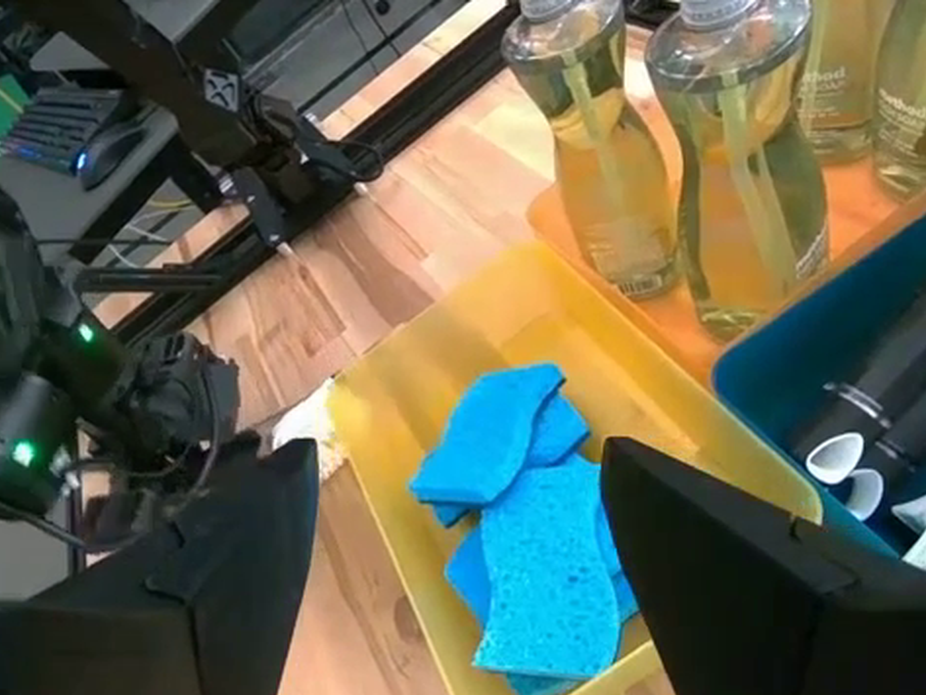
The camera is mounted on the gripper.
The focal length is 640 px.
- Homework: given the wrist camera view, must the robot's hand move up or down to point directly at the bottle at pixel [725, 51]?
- Up
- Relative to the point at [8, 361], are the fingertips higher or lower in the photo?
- Lower
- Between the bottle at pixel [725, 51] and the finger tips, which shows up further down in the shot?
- The finger tips
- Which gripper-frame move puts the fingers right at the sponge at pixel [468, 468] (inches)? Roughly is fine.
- Right: 1 inch, down: 5 inches, forward: 9 inches
